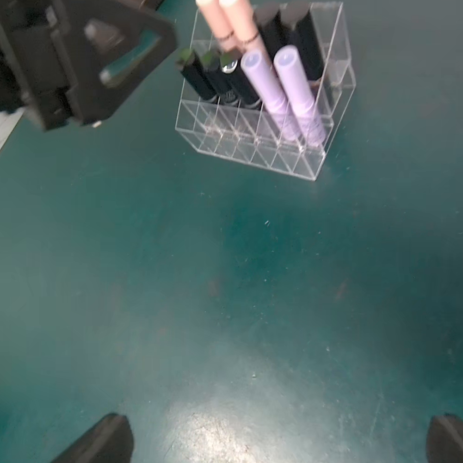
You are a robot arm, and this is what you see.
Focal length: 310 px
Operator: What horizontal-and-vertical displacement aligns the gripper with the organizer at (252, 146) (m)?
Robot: Left: 0.023 m, then up: 0.040 m.
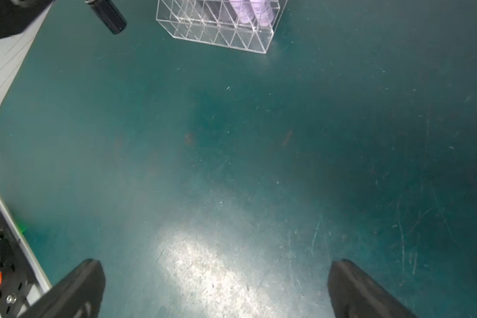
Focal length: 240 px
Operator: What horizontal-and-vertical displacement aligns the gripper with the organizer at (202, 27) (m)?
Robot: Left: 0.014 m, then up: 0.071 m.
